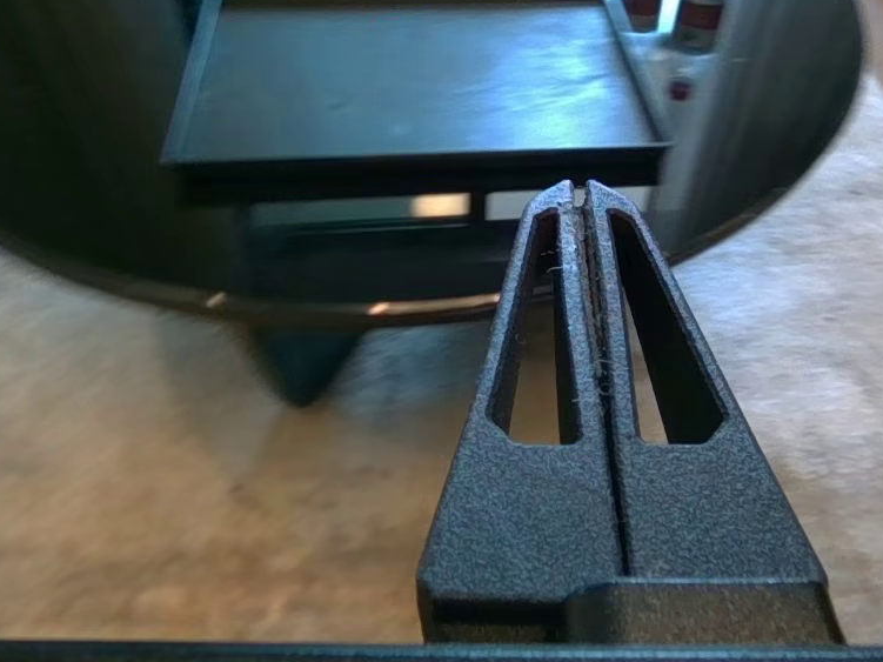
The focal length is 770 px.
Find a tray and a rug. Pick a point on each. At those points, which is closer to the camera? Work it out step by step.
Tray: pixel (368, 89), depth ≈ 60.2 cm
Rug: pixel (107, 499), depth ≈ 82.1 cm
Depths: 60.2 < 82.1
Closer: tray
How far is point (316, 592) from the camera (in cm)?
78.2
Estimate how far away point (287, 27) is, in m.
0.656
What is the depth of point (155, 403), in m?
0.905
